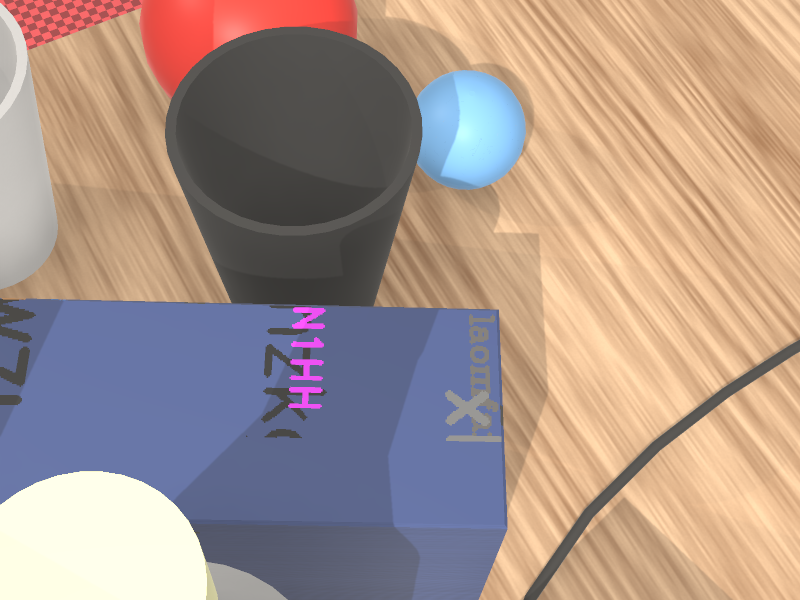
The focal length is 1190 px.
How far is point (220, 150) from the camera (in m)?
0.373
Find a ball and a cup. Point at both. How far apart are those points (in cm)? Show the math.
Ball: at (469, 129), depth ≈ 41.0 cm
Cup: at (296, 163), depth ≈ 39.9 cm
Offset across the image ≈ 6.0 cm
Depth offset = 41.0 - 39.9 = 1.1 cm
Total distance = sqrt(offset across the image^2 + depth offset^2) = sqrt(6.0^2 + 1.1^2) = 6.1 cm
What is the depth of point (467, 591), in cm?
34.2
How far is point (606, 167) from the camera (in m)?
0.452
